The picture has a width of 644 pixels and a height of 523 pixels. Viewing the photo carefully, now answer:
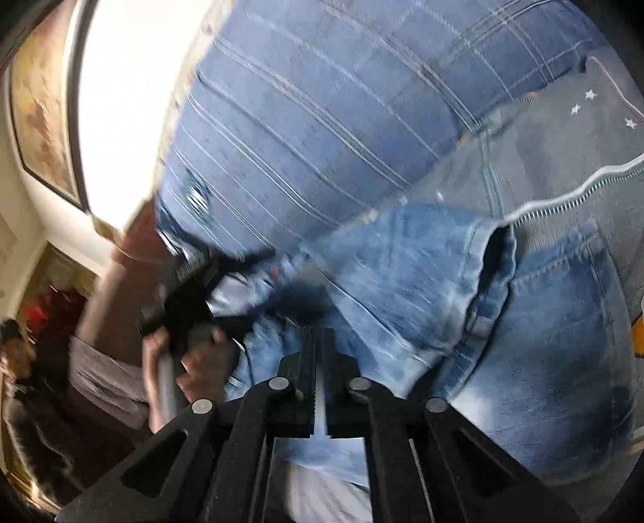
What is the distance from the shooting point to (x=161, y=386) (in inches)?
7.37

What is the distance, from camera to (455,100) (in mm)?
220

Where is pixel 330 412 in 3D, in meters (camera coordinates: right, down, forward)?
(0.004, 0.046, 0.071)

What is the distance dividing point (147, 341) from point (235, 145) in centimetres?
37.6

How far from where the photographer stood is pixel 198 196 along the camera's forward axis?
55.5 centimetres

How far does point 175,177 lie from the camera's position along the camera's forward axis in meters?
0.550

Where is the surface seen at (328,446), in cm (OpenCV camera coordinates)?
(1.1, 18.1, 20.9)

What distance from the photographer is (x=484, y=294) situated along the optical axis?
133 mm

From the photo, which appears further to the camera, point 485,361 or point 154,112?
point 154,112

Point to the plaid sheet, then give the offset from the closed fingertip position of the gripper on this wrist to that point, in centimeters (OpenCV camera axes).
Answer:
(322,121), offset (0.5, -25.8, 19.1)

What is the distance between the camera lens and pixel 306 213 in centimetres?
45.7

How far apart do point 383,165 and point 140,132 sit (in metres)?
0.962

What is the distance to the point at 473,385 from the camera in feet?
0.408

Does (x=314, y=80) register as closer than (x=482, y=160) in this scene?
No

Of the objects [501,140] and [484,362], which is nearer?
[484,362]

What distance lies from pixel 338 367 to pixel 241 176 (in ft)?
1.509

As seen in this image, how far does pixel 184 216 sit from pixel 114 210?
102.6cm

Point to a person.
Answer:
(20,362)

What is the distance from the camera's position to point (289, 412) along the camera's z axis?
7.1 centimetres

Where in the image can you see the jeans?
(543,362)
